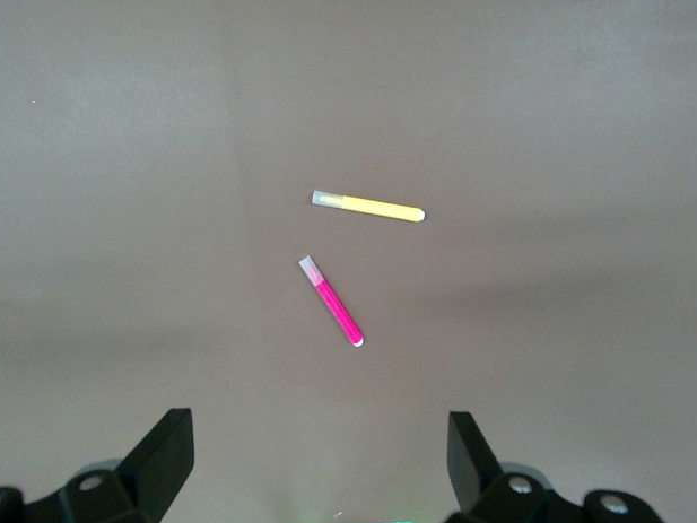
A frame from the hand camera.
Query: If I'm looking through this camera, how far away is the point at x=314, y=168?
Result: 50.7 centimetres
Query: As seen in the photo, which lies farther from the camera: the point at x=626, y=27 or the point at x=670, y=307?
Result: the point at x=670, y=307
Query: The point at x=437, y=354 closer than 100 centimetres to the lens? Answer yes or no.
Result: yes
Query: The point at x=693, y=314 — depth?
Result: 55.5 centimetres
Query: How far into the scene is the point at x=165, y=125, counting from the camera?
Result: 49.4 centimetres
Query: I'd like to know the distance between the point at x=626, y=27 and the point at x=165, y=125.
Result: 51.8 centimetres
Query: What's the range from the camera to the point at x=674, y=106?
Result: 48.7 centimetres
